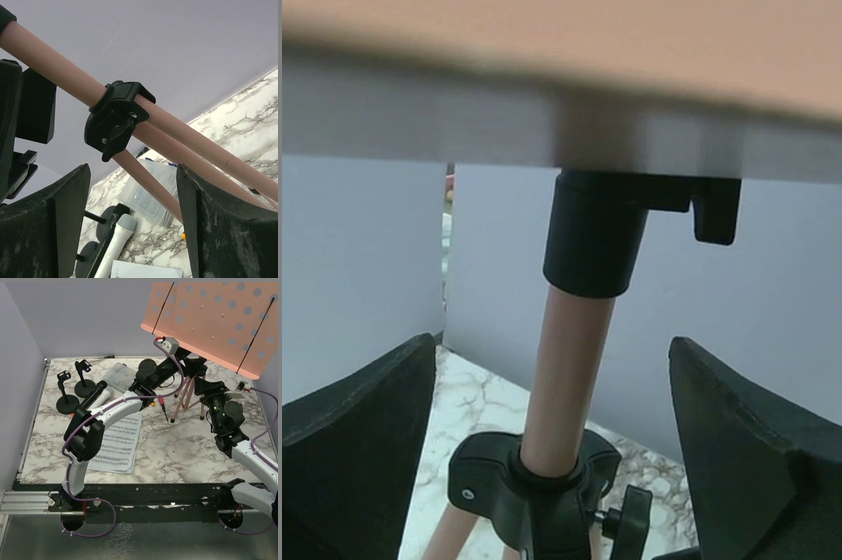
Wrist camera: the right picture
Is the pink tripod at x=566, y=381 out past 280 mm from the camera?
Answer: No
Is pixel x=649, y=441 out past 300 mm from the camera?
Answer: Yes
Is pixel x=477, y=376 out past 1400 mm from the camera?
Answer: No
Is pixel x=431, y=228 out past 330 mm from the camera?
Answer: Yes
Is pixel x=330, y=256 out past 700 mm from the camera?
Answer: No
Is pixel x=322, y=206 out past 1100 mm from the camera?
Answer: No
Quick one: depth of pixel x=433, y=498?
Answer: Measured from the camera, pixel x=433, y=498 is 529 mm away.
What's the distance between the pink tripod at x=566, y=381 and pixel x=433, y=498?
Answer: The straight-line distance between the pink tripod at x=566, y=381 and pixel x=433, y=498 is 441 mm.
